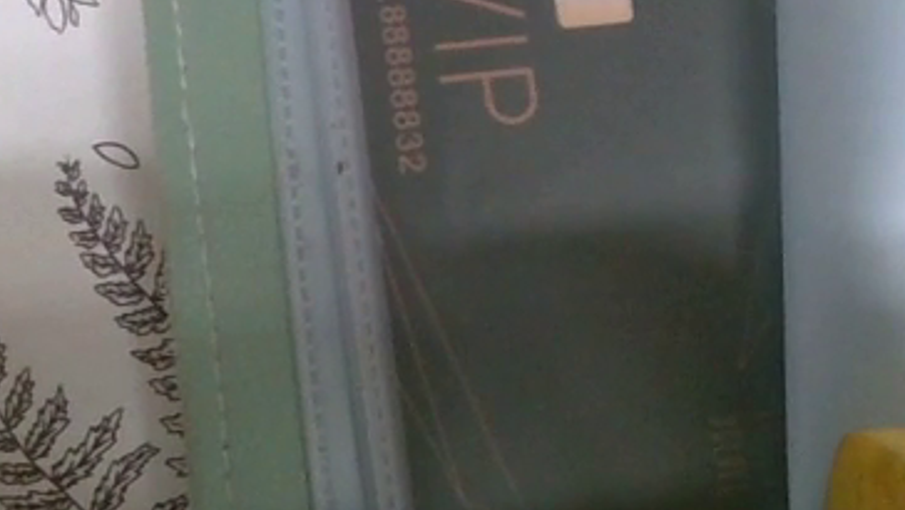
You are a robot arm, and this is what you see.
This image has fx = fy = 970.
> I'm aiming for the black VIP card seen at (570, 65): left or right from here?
right
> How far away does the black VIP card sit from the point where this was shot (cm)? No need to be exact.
10
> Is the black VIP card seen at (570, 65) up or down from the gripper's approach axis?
up
